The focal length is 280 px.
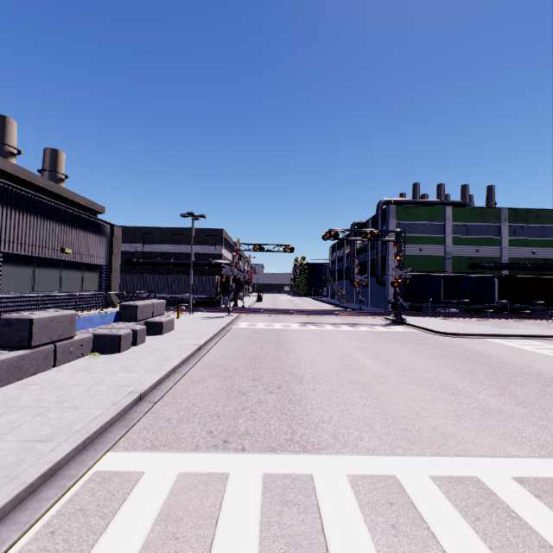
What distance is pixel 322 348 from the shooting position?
14445mm

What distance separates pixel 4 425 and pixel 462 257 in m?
46.6

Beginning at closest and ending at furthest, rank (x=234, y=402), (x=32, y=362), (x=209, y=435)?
1. (x=209, y=435)
2. (x=234, y=402)
3. (x=32, y=362)

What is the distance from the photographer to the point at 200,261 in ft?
122

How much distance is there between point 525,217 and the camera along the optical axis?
130 ft

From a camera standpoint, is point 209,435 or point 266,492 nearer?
point 266,492

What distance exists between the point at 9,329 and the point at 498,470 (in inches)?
495

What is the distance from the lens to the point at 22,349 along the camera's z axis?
8289mm

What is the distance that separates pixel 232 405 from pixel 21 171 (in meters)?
22.4

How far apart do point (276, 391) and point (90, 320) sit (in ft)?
31.3

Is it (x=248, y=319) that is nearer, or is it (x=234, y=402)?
(x=234, y=402)

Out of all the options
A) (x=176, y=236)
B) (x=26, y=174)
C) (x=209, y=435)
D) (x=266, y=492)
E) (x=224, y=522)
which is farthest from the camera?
(x=176, y=236)

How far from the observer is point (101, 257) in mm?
16016

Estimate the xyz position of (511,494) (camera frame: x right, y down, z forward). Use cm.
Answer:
(365, 339, 430)

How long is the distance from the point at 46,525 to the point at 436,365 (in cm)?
1262

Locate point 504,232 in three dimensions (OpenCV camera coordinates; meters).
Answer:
(32.27, -6.18, 39.19)

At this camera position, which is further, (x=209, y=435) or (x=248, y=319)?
(x=248, y=319)

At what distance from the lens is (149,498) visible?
4047 millimetres

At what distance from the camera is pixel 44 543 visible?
331 cm

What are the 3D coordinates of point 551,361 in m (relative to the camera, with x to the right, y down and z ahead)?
(12.76, 3.95, 12.82)

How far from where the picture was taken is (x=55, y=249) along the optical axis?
12633mm

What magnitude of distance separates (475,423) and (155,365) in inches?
378

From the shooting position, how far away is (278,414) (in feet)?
22.5
